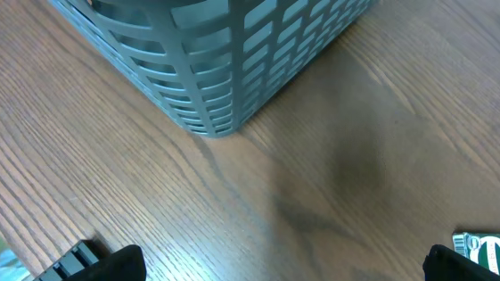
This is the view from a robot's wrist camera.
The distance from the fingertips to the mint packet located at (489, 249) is 34 centimetres.
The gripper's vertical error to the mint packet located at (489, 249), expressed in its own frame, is 16 centimetres down.
